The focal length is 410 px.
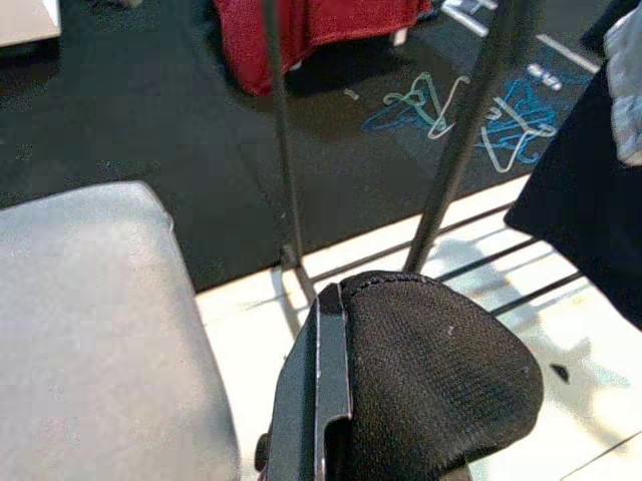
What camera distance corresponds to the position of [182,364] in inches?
19.62

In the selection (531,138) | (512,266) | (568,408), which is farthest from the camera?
(531,138)

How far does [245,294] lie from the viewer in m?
0.976

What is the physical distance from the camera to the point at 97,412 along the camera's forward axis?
45.6 cm

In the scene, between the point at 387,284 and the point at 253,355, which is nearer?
the point at 387,284

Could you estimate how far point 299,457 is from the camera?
0.230 feet

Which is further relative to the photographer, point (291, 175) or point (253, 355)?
point (253, 355)

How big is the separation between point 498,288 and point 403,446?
1.006 metres

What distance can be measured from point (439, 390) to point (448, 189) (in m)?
0.270

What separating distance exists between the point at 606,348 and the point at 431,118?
33.00 inches

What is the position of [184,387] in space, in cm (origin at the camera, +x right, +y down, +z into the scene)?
(-16.5, 17.4, 48.0)

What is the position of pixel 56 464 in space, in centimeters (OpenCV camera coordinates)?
(-27.7, 23.3, 42.4)

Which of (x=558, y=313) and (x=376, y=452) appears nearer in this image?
(x=376, y=452)

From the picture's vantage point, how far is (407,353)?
0.085 meters

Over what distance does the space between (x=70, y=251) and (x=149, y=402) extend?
0.274 meters

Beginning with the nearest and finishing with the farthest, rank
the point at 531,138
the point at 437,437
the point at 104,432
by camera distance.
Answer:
the point at 437,437, the point at 104,432, the point at 531,138

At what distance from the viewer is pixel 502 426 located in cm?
7.7

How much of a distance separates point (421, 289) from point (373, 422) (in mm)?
40

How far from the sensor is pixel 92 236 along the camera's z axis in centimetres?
61.5

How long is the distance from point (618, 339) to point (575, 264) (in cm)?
26.5

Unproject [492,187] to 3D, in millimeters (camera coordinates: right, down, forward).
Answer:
(490, -151, 1196)

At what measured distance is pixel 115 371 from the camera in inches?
19.13

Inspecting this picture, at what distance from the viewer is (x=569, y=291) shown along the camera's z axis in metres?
0.988
